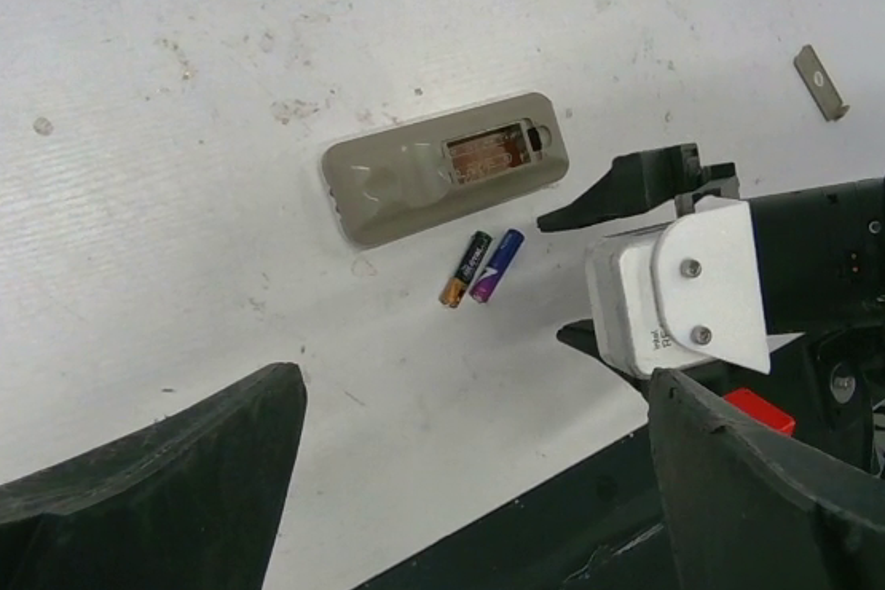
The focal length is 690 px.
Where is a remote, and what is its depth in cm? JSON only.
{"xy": [445, 166], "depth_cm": 33.6}
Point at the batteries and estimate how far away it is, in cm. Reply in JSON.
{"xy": [498, 265], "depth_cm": 36.6}
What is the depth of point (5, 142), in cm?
26.6
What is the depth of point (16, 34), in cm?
26.8
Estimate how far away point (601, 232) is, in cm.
41.2
